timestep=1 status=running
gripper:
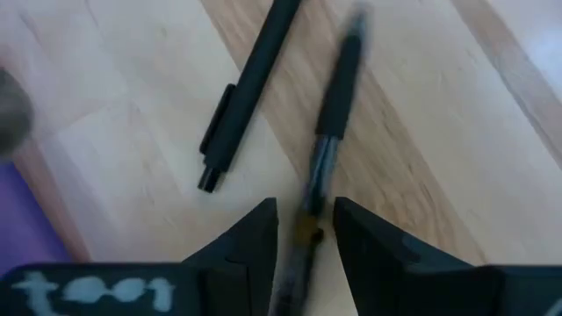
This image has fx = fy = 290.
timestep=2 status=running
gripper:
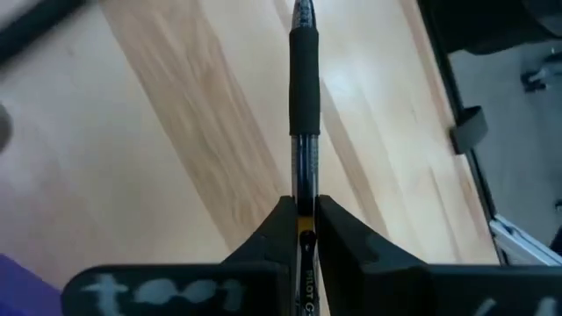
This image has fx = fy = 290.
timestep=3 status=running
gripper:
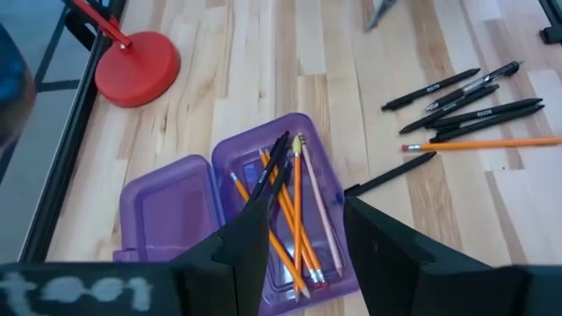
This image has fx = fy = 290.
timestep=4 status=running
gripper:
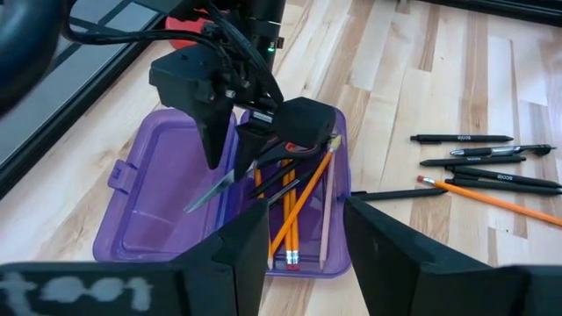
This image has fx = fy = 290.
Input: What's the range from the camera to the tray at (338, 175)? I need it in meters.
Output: 0.362m
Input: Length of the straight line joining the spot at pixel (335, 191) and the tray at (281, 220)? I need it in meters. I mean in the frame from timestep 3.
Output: 0.075m
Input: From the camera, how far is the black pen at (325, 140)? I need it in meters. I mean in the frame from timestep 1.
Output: 0.108m
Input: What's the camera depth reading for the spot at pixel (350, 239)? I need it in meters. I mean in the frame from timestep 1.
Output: 0.087m
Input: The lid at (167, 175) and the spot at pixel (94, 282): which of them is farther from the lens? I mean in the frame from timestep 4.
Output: The lid at (167, 175)
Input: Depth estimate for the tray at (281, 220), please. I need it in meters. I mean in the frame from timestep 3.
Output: 0.353m
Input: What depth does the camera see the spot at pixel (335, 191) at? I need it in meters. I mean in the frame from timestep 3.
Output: 0.349m
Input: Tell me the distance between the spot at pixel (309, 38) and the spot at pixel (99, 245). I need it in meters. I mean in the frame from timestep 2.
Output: 0.121m
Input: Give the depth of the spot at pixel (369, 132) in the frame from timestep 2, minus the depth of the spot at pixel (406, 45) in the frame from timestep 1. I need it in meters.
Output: 0.091m
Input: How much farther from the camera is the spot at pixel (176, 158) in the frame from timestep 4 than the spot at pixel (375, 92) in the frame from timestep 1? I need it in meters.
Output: 0.276m
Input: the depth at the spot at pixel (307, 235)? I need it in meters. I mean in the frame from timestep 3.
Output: 0.341m
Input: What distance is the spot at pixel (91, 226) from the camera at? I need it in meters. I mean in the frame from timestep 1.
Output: 0.112m
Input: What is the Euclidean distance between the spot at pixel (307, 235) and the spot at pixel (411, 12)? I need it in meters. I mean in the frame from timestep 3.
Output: 0.389m
